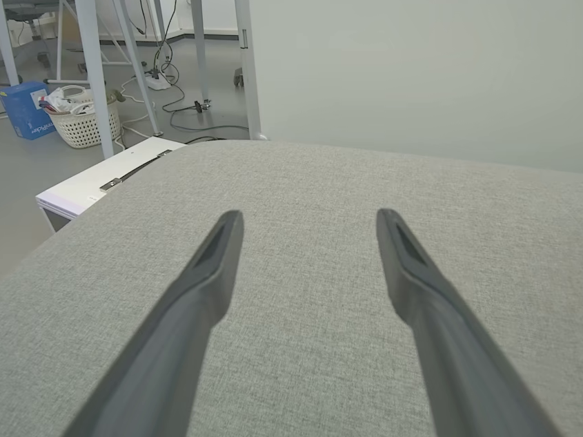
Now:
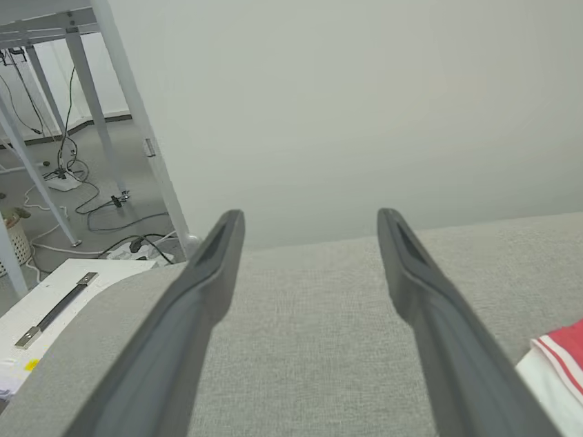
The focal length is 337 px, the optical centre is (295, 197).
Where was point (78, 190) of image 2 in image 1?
[167, 91]
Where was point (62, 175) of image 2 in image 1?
[155, 75]
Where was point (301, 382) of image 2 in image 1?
[338, 228]
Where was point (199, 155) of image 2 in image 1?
[288, 55]
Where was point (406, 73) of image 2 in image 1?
[523, 3]
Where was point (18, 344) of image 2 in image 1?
[102, 188]
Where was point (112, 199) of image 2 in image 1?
[195, 104]
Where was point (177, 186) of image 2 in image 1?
[261, 83]
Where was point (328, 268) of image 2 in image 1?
[386, 163]
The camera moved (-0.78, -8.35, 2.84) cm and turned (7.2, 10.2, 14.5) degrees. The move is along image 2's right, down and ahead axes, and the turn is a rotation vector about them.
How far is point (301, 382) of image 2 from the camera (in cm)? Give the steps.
In image 1: (338, 228)
Lens distortion: small
With the camera's turn undone = (338, 228) rotated by (-7.2, -10.2, -14.5) degrees = (290, 266)
Shift in y = 266 - 382 = -116 px
Pixels from centre = 266 - 197 = 69 px
Depth = (focal length × move down - pixels from centre × move ahead) / shift = (337 × (-8.35) - 69 × 2.84) / (-116) = (-2813.95 - 195.96) / (-116) = -3009.91 / (-116) = 25.9 cm
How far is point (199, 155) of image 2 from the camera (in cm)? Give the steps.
In image 1: (288, 55)
Lens distortion: small
With the camera's turn undone = (288, 55) rotated by (-7.2, -10.2, -14.5) degrees = (199, 113)
Shift in y = 113 - 155 = -42 px
Pixels from centre = 113 - 197 = -84 px
Depth = (focal length × move down - pixels from centre × move ahead) / shift = (337 × (-8.35) - (-84) × 2.84) / (-42) = (-2813.95 - (-238.56)) / (-42) = -2575.39 / (-42) = 61.3 cm
